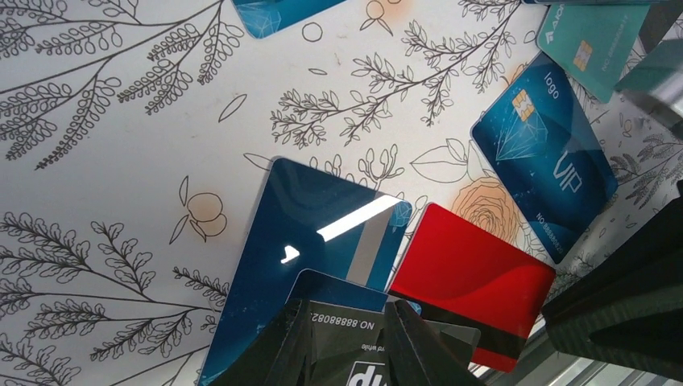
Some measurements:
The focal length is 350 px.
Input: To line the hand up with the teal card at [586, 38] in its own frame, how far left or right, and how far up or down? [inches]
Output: The sideways and vertical offset from the gripper's axis to the teal card at [586, 38] is 4.0 inches to the right and 2.7 inches up.
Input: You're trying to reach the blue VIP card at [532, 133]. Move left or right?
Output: Going by the photo, right.
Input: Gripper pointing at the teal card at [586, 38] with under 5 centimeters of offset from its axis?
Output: no
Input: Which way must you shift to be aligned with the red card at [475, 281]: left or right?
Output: Pretty sure it's right.
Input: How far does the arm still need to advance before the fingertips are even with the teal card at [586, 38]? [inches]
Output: Around 3.6 inches to go.
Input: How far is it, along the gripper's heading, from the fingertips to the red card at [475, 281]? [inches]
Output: Roughly 1.8 inches ahead of the tips.
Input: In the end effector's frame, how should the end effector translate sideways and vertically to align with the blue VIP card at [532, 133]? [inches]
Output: Move 3.0 inches to the right and 1.3 inches up.
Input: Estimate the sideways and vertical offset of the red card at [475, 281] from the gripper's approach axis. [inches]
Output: The in-plane displacement from the gripper axis to the red card at [475, 281] amounts to 2.1 inches to the right and 1.0 inches down.
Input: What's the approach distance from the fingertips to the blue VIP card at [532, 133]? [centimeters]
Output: 7.2 centimeters ahead.
